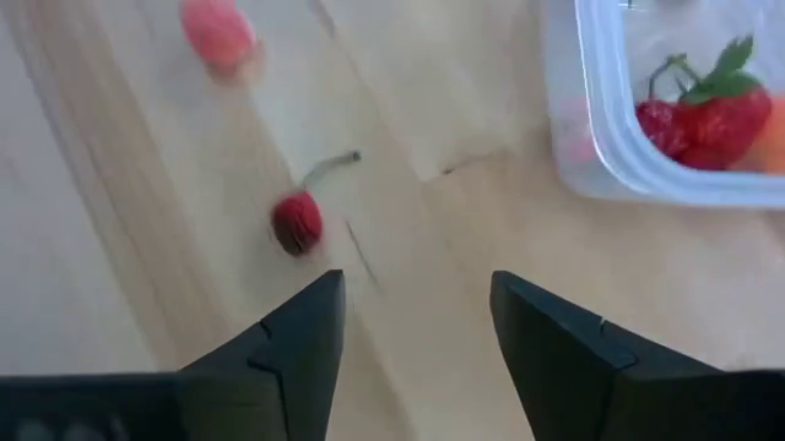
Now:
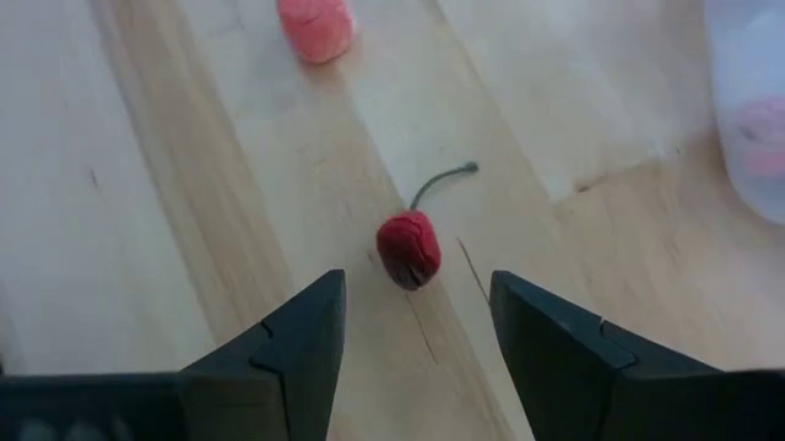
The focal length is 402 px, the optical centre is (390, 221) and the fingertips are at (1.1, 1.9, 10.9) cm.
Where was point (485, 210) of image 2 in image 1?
[366, 190]
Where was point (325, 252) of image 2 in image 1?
[227, 229]
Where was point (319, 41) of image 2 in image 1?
[221, 50]
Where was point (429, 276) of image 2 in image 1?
[312, 244]
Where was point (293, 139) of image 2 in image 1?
[199, 132]
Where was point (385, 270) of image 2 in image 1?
[278, 241]
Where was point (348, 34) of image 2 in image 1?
[248, 45]
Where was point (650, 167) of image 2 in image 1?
[500, 154]
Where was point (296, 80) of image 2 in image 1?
[201, 81]
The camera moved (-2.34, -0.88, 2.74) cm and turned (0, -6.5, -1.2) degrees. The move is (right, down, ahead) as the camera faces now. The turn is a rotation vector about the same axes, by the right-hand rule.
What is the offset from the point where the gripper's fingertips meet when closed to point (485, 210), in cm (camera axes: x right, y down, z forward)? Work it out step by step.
Same point in image 1: (366, 190)
Lens distortion: small
Without the rotation = (366, 190) rotated by (0, 6.5, 1.2) degrees = (412, 190)
Shift in x = 412 − 485 = -73 px
Pixels from centre = 412 − 390 = 22 px
Depth = (focal length × move right − pixels from centre × move ahead) / shift = (402 × (-2.34) − 22 × 2.74) / (-73) = (-940.68 − 60.28) / (-73) = -1000.96 / (-73) = 13.7 cm
Right of the camera = (x − centre x) × depth / focal length = (485 − 390) × 13.7 / 402 = 3.2 cm
Down from the camera = (y − centre y) × depth / focal length = (210 − 221) × 13.7 / 402 = -0.4 cm
From the fingertips = (right, down, depth) − fingertips = (3.2, -0.4, 13.7) − (1.1, 1.9, 10.9) = (2.1, -2.3, 2.8) cm
Between the fingers? no
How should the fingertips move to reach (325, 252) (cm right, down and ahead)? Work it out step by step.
Same point in image 1: (227, 229)
Lens distortion: small
Without the rotation = (227, 229) rotated by (0, 6.5, 1.2) degrees = (278, 226)
Shift in x = 278 − 325 = -47 px
Pixels from centre = 278 − 390 = -112 px
Depth = (focal length × move right − pixels from centre × move ahead) / shift = (402 × (-2.34) − (-112) × 2.74) / (-47) = (-940.68 − (-306.88)) / (-47) = -633.8 / (-47) = 13.5 cm
Right of the camera = (x − centre x) × depth / focal length = (325 − 390) × 13.5 / 402 = -2.2 cm
Down from the camera = (y − centre y) × depth / focal length = (252 − 221) × 13.5 / 402 = 1.0 cm
From the fingertips = (right, down, depth) − fingertips = (-2.2, 1.0, 13.5) − (1.1, 1.9, 10.9) = (-3.3, -0.9, 2.6) cm
Between the fingers? no
